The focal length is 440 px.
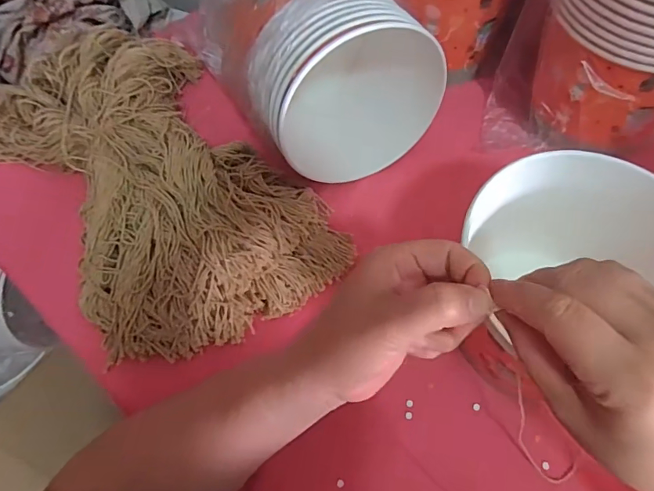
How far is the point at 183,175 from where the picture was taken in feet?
1.295

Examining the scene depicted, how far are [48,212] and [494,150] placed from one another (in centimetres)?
46.9

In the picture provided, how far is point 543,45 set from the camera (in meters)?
0.385

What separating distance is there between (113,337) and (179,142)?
173 millimetres

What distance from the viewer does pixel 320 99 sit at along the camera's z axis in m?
0.507

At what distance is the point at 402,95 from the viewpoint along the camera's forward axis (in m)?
0.509

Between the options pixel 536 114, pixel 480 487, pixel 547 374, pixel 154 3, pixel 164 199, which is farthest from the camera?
pixel 154 3

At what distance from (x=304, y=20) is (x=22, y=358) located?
690 millimetres

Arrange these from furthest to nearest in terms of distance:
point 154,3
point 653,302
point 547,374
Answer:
point 154,3
point 547,374
point 653,302

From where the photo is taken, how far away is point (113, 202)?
0.412 meters

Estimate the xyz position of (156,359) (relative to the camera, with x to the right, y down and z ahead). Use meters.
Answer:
(-0.137, 0.091, 0.383)

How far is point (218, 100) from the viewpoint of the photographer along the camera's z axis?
1.762 feet

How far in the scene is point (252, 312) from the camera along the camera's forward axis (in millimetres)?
393

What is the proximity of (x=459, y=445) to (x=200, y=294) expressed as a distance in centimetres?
23.7

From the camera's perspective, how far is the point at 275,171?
1.468 ft

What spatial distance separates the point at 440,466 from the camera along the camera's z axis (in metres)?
0.336

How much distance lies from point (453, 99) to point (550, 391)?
0.388 m

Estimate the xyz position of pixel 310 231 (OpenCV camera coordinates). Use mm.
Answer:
(-14, -14, 407)

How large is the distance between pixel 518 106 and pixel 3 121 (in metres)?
0.557

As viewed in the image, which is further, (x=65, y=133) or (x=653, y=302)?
(x=65, y=133)

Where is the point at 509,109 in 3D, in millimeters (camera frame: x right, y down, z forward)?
(207, -155, 472)

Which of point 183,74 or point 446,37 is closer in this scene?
point 446,37
